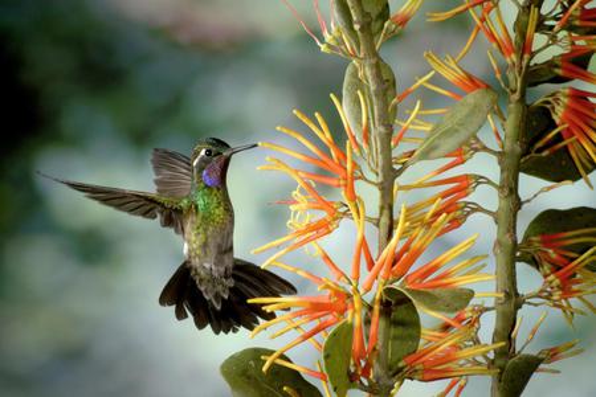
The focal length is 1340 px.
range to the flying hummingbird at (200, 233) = 674mm
